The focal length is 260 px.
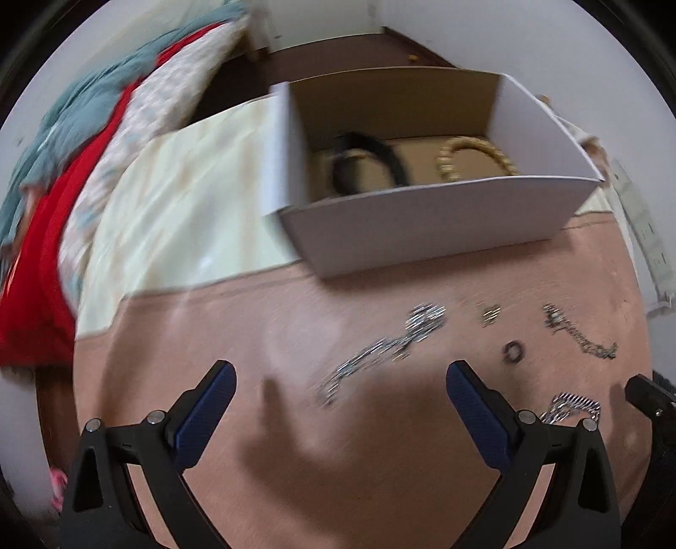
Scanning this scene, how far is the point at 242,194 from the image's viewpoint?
184 mm

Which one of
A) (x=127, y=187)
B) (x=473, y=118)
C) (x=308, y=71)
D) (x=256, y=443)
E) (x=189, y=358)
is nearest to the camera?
(x=256, y=443)

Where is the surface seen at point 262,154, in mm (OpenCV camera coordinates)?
(-67, -114, 197)

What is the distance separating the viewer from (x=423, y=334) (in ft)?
0.447

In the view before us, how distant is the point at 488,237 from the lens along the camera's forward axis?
0.132 metres

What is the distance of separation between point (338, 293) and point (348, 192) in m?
0.066

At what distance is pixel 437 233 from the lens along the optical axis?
0.403ft

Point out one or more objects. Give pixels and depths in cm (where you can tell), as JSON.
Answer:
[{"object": "black bracelet", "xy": [372, 163]}, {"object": "thin silver chain", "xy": [380, 351]}, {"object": "white cardboard box", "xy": [423, 237], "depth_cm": 12.5}, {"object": "pink cloth", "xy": [211, 338], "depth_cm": 15.0}, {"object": "gold beaded bracelet", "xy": [473, 158]}]

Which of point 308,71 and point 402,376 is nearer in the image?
point 402,376

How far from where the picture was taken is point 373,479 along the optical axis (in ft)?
0.365

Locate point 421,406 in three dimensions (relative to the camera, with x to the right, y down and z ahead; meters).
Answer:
(0.043, 0.064, 0.123)

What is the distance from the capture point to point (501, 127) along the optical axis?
0.504 ft

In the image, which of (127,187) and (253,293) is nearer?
(253,293)

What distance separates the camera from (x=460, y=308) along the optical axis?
0.453 feet

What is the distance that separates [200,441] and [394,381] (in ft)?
0.324

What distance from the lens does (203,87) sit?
441 millimetres

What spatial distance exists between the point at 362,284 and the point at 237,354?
86 mm

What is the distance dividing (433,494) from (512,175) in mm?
230
